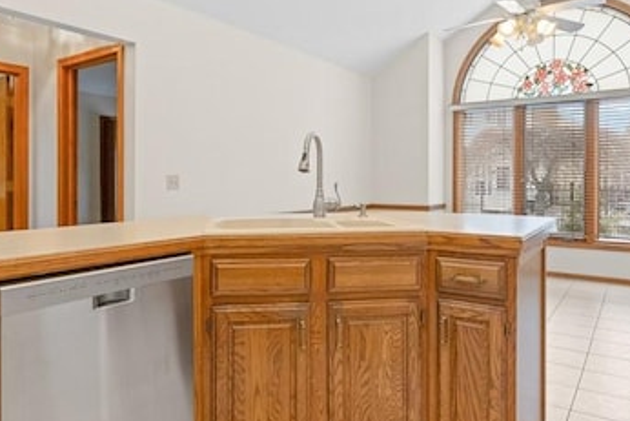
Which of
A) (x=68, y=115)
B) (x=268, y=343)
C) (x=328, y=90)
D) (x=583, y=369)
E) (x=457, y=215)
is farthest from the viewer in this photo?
(x=328, y=90)

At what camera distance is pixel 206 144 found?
379 centimetres

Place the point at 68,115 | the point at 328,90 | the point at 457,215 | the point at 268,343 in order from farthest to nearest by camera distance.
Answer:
the point at 328,90 → the point at 68,115 → the point at 457,215 → the point at 268,343

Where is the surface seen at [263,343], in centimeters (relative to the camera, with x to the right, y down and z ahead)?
(-19, 47, 181)

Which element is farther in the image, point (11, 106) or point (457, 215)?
point (11, 106)

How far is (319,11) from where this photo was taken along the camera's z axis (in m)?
4.37

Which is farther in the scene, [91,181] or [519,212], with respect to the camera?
[519,212]

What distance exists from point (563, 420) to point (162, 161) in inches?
109

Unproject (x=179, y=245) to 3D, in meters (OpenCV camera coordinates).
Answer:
(-0.45, 0.11, 1.67)

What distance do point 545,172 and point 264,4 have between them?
3829mm

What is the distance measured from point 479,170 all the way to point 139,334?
549 centimetres

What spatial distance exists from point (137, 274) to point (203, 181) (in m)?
2.32

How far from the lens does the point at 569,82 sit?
227 inches

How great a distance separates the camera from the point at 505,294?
177 centimetres

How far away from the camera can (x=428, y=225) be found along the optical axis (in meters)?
2.03

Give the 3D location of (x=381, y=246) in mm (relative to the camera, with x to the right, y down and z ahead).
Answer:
(237, 130, 1869)

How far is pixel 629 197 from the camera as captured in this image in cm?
558

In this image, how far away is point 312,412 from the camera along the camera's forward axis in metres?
1.87

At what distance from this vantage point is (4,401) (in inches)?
48.5

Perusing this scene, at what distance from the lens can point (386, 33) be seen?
5365 millimetres

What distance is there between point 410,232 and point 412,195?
4.16m

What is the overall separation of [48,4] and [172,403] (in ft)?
7.60
